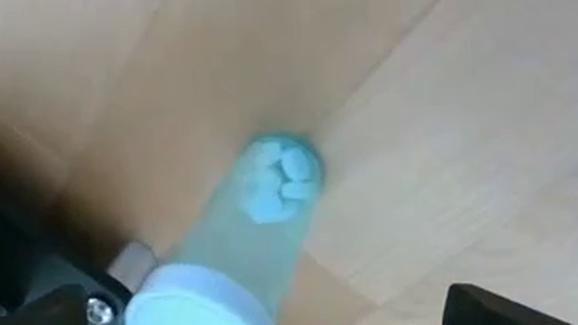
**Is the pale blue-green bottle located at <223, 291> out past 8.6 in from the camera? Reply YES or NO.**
NO.

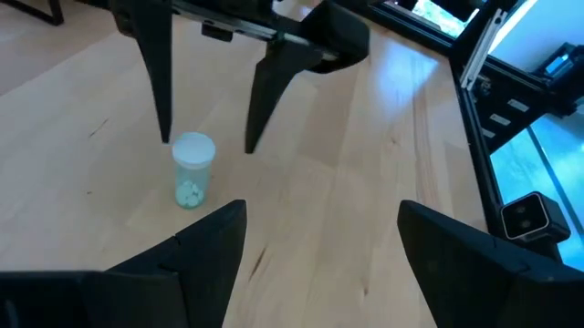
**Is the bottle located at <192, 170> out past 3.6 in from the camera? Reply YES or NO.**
YES.

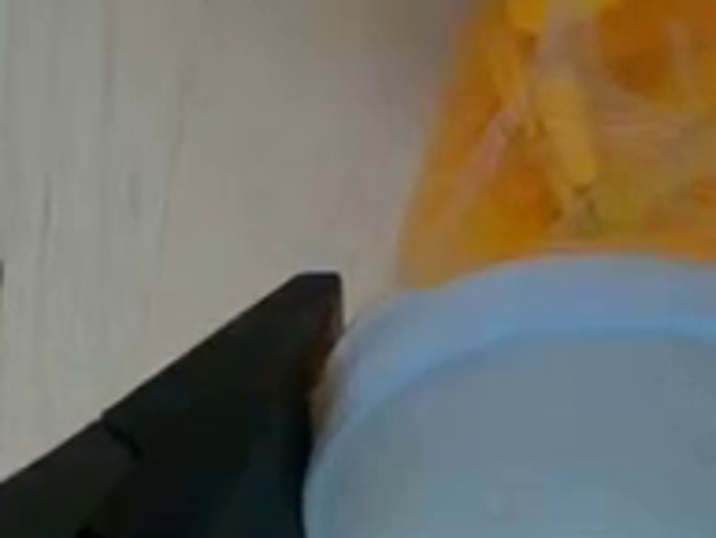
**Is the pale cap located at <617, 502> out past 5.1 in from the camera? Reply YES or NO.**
NO.

